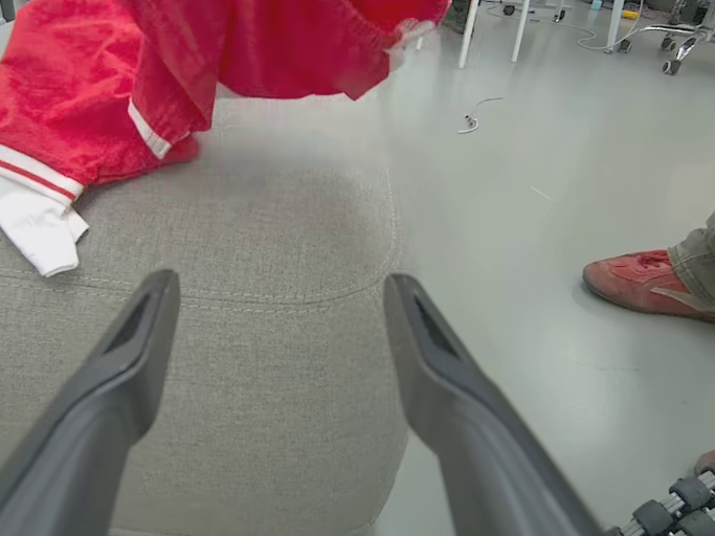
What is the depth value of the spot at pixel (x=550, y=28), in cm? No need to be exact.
about 290cm

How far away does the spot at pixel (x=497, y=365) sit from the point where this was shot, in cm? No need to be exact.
about 75cm

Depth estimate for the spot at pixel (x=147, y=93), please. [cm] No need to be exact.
about 30cm

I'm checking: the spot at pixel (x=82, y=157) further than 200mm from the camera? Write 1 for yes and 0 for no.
1

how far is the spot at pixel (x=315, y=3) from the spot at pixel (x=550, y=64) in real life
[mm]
about 2262mm

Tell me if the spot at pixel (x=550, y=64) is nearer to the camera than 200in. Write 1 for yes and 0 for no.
1

